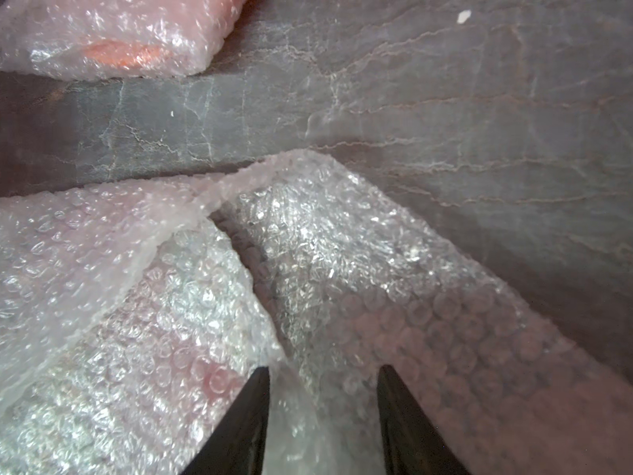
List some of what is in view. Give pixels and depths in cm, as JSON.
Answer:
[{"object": "orange plate", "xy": [125, 53], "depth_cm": 14.9}]

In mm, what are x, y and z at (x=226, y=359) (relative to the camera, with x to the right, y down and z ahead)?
(-37, 47, 111)

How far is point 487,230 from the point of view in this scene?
0.376ft

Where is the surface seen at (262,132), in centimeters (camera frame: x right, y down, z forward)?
(-3.0, -5.5, 14.8)

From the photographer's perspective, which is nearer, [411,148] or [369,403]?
[369,403]

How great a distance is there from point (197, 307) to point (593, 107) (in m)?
0.191

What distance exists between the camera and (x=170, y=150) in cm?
16.1

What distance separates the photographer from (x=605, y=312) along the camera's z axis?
0.331ft

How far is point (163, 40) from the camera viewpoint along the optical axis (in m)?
0.130

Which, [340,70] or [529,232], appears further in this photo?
[340,70]

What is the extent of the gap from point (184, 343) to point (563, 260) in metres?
0.162

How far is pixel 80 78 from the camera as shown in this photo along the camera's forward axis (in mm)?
173

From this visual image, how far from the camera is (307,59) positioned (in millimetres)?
149

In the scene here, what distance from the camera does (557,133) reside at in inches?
4.48

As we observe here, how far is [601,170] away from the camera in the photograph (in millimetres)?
108

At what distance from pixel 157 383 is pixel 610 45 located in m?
0.239

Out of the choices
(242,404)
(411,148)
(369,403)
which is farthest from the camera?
(411,148)

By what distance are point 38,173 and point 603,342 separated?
12.73 inches
